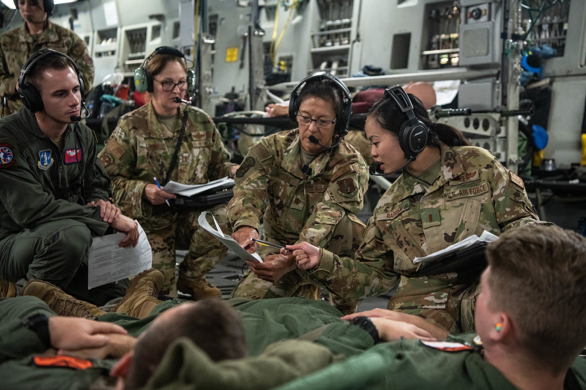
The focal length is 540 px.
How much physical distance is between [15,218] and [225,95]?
14.7 ft

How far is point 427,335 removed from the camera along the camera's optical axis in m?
1.49

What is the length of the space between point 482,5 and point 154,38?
5.47m

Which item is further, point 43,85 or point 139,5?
point 139,5

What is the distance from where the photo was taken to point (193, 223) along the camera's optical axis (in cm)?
305

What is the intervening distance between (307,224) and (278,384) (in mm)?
1484

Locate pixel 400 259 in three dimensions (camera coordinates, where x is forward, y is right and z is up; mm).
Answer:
(1964, 391, -236)

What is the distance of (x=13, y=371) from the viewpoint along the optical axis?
1.12 meters

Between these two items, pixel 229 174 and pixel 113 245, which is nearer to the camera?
pixel 113 245

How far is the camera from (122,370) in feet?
3.26

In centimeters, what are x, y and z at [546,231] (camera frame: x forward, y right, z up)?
(115, 54, -8)

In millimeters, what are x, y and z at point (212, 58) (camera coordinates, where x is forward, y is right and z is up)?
(7137, -1065, 1813)

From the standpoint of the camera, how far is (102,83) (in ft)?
19.4

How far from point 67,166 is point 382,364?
195 cm

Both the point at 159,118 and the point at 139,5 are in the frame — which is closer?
the point at 159,118

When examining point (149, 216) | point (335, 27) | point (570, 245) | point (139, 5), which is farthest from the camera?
point (139, 5)

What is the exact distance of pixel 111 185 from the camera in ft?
9.33

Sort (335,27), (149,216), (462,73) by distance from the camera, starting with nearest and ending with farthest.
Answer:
(149,216) → (462,73) → (335,27)

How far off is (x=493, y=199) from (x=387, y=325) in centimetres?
68

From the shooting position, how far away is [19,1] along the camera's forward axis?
11.8ft

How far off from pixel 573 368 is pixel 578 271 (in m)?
0.33

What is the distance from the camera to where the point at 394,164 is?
1972 millimetres

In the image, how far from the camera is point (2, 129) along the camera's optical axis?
227 cm
